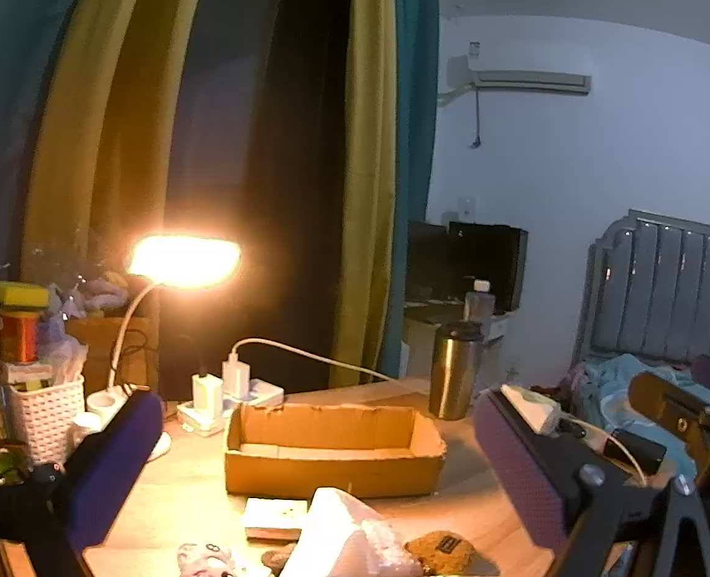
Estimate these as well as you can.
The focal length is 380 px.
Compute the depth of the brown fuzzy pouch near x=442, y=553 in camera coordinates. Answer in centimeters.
29.0 cm.
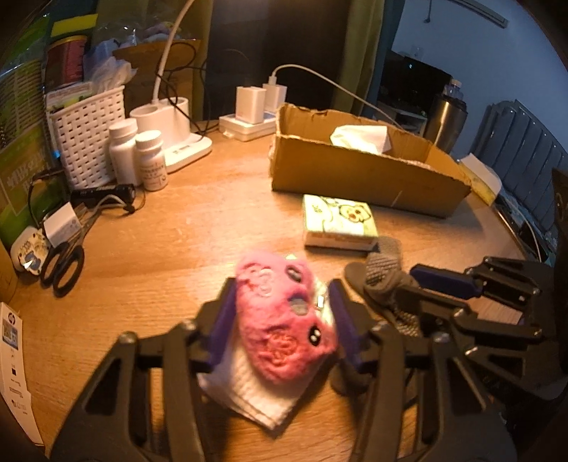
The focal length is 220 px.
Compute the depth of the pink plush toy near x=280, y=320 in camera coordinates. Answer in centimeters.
9.4 cm.
